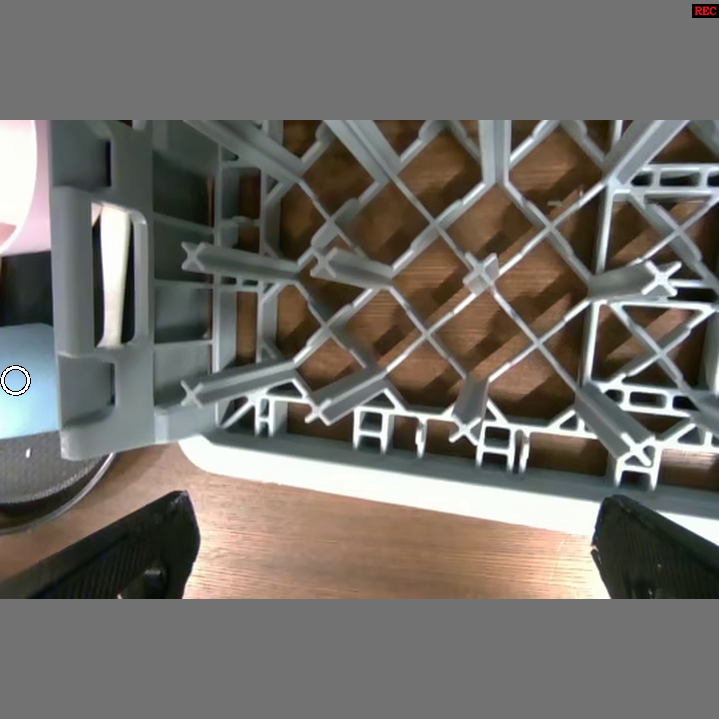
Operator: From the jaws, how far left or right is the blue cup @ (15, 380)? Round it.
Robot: left 23 cm
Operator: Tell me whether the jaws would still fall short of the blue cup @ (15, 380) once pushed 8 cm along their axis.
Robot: yes
